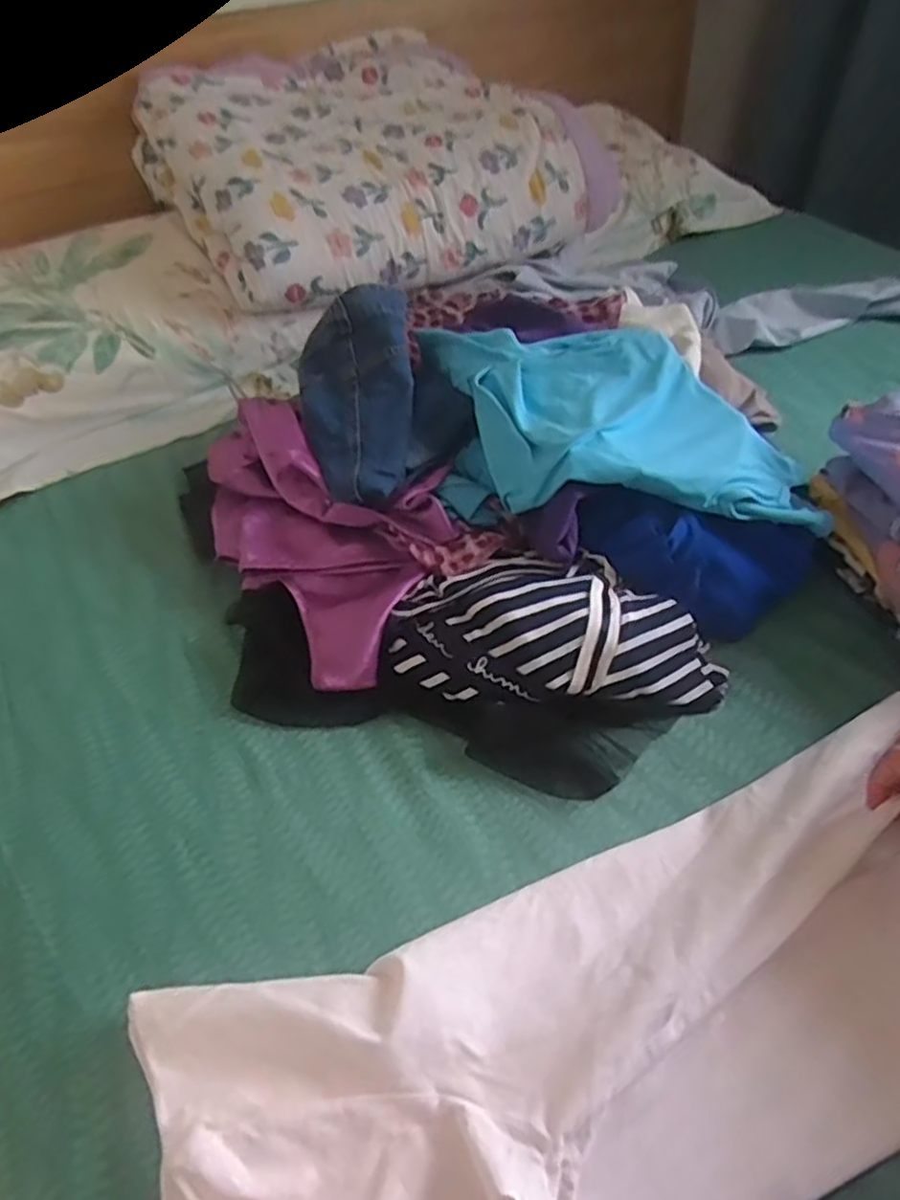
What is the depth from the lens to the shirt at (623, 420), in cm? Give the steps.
Opposite edges: (444, 504), (827, 517)
Actual span across the line of sight ≈ 35.1 cm
Span in the image = √((827 − 444)² + (517 − 504)²) = 383 px
Focal length ≈ 730 px
Depth = focal length × actual span ÷ span in the image = 730 × 35.1 ÷ 383 = 66.9 cm
